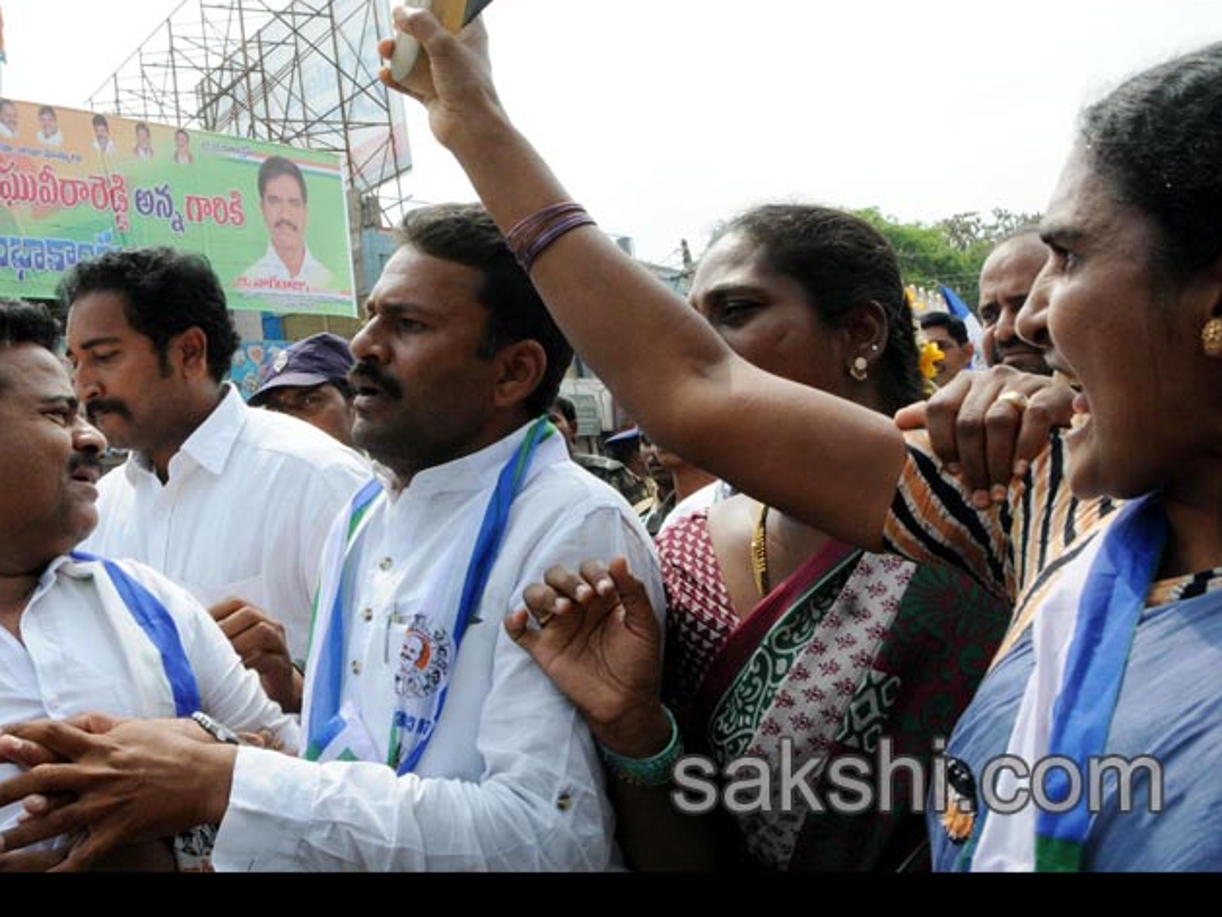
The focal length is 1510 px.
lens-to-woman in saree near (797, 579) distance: 1.54 m.
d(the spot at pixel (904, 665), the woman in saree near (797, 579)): 0.13 m.
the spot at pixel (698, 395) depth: 1.28 m.
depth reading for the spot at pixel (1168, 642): 1.04 m.
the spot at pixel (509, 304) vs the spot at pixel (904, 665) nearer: The spot at pixel (904, 665).
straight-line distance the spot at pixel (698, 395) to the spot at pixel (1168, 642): 0.40 m.
